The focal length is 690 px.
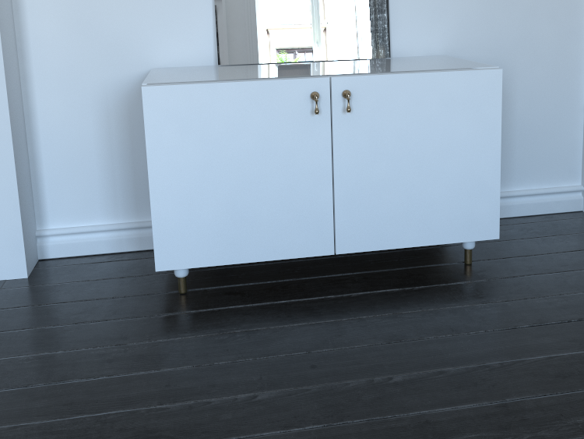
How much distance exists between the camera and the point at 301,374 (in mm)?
1912

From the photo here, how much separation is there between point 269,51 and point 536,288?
1318mm

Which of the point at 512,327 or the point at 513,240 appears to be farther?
the point at 513,240

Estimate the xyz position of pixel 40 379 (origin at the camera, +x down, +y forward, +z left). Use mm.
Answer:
(422, 1962, 676)

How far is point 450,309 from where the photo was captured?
2225mm

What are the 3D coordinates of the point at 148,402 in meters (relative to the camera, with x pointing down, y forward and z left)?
(0.45, 1.83, 0.36)

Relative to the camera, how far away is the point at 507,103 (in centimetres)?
289

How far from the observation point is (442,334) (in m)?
2.07

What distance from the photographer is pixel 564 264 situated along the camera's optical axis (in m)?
2.52

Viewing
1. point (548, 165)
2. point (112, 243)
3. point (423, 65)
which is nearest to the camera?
point (112, 243)

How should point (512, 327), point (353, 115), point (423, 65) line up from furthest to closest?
point (423, 65)
point (353, 115)
point (512, 327)

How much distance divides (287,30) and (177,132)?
73cm

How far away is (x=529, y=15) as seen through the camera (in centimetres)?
279

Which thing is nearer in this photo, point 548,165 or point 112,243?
point 112,243

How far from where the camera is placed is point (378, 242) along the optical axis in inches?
94.3

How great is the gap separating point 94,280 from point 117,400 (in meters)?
0.83

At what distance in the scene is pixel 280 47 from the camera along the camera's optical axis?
2.65 meters

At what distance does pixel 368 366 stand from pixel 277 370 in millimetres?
248

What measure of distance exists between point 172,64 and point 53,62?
0.44 m

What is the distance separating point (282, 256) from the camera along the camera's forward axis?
7.75 ft

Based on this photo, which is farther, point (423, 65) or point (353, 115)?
point (423, 65)

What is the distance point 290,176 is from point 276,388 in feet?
2.35

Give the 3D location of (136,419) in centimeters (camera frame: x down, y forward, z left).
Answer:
(47, 176, 37)
